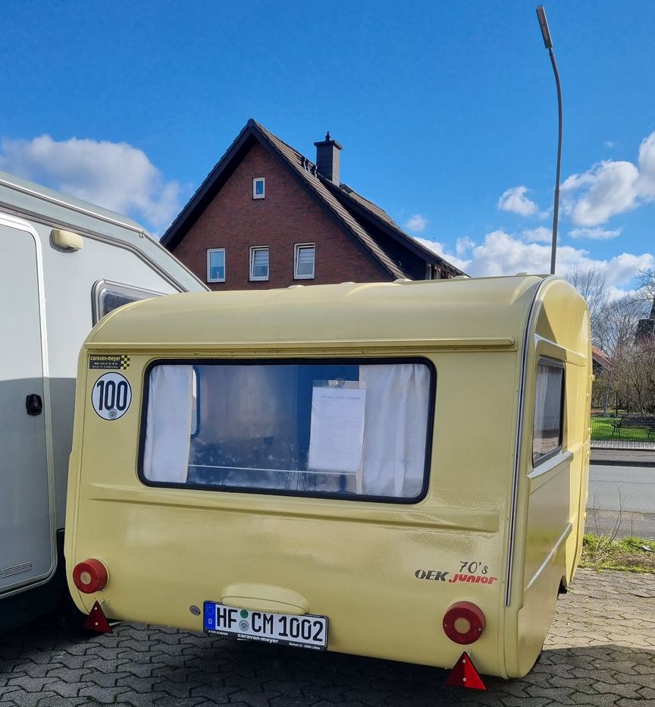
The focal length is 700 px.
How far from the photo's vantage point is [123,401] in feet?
12.3

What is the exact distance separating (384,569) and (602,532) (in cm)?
662

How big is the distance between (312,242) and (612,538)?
17972mm

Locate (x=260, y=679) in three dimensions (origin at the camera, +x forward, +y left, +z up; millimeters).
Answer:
(4119, 395, -1917)

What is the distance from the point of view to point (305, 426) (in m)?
3.46

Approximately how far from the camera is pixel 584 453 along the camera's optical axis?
18.5ft

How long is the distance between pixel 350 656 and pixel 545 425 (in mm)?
2006

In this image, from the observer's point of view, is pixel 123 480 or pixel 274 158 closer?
pixel 123 480

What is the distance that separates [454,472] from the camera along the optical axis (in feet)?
10.2

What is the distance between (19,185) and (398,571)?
3.19 m

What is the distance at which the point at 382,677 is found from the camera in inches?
164

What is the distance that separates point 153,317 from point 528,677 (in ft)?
10.1

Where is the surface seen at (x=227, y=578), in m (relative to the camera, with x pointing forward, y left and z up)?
(3.46, 0.50, -1.11)

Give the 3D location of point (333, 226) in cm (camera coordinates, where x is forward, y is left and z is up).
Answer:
(2406, -20, 438)

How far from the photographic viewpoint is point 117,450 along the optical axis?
12.3 ft

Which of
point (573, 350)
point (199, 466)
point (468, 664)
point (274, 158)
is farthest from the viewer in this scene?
point (274, 158)

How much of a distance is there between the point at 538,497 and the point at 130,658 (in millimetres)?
2808

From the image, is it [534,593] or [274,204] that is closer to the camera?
[534,593]

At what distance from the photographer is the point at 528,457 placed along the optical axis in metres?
3.06

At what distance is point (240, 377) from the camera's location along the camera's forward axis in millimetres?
3640

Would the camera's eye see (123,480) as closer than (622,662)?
Yes

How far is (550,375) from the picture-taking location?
374 cm

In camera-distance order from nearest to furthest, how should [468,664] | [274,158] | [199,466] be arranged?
[468,664] < [199,466] < [274,158]
